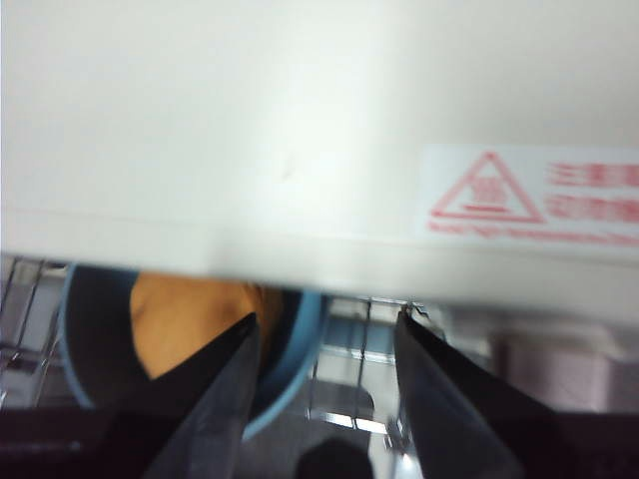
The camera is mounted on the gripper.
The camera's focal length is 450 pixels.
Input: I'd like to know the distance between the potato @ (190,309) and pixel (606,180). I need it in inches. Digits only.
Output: 5.7
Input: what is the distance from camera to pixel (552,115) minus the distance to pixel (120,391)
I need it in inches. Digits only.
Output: -3.8
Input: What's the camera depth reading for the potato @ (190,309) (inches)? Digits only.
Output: 7.0
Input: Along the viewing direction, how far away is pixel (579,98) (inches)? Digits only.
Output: 3.8
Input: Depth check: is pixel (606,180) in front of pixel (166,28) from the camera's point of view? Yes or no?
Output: Yes
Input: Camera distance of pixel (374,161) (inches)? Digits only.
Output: 4.1
